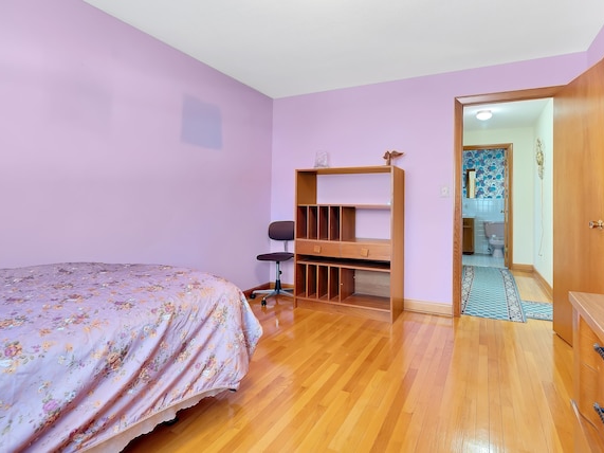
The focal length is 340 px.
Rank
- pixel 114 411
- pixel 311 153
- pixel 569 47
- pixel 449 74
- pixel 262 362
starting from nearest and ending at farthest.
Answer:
pixel 114 411 < pixel 262 362 < pixel 569 47 < pixel 449 74 < pixel 311 153

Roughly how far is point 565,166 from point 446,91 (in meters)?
1.22

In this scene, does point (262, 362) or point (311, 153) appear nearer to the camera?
point (262, 362)

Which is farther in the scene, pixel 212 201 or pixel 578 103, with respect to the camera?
pixel 212 201

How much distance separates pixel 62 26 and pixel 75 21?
0.10 m

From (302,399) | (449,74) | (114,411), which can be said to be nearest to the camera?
(114,411)

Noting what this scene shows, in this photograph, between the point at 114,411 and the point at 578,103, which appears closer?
the point at 114,411

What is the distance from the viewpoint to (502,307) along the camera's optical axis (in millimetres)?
3424

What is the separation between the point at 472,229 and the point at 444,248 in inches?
178

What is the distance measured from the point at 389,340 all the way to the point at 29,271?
233cm

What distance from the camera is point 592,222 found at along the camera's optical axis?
2095 mm

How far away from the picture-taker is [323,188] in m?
3.78

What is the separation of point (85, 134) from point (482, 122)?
501 centimetres

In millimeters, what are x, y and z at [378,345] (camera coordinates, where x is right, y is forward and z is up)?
(572, 2512, -890)

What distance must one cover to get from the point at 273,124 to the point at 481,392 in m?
3.39

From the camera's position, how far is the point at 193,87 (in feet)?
9.87

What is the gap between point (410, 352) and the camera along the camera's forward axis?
2.39 metres

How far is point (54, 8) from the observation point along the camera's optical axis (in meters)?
2.09

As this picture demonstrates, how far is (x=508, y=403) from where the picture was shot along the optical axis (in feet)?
5.73

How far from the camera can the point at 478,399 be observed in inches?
70.7

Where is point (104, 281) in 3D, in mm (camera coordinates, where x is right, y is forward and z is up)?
(-924, 1602, -254)

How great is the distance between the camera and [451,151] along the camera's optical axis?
3146 millimetres

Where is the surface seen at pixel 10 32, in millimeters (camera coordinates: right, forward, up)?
(-1623, 1919, 1081)
